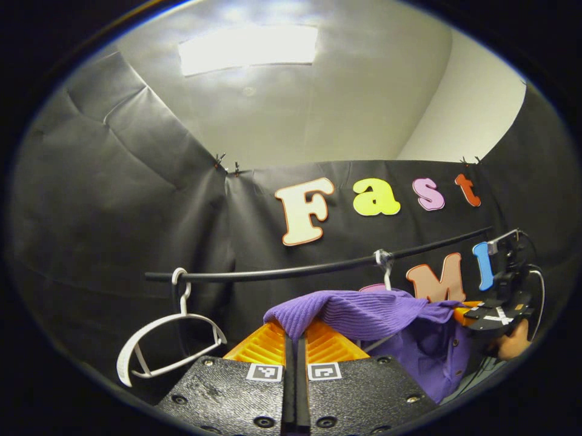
Input: From the viewpoint of this shot, is pixel x=304, y=97 under 0.7 m away? Answer in JSON.
Output: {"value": false}
Input: What distance separates pixel x=254, y=340 from the camera? Report lengths in m. Answer in JSON.
Output: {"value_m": 0.09}
Input: Seen from the camera, which is farther off, pixel x=357, y=272 or pixel x=372, y=121? Answer in JSON.
Output: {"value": "pixel x=372, y=121"}
Input: Which lies at a shorter distance from the camera: pixel x=137, y=181 or pixel x=447, y=156? Answer in JSON.
Output: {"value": "pixel x=137, y=181"}
Input: Pixel x=238, y=102 — depth? Report lengths in m. Answer in JSON.
Output: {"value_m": 1.45}
Input: Kindly provide the distance between pixel x=447, y=156 and pixel x=254, y=340. Report lengths in m. Answer in JSON.
Output: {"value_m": 2.05}
Input: If I drew a straight line from pixel x=372, y=121 to pixel x=357, y=272, how long would it be? Report lengths in m. Answer in JSON.
Output: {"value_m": 1.86}
